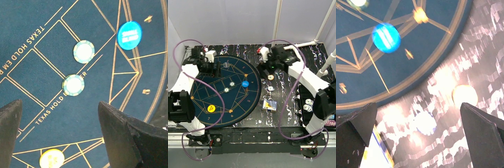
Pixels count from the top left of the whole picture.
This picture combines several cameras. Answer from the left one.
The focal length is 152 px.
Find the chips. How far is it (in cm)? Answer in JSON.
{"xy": [73, 85], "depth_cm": 27.3}
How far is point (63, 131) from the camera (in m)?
0.303
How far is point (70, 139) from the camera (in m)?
0.313
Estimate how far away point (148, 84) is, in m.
0.329
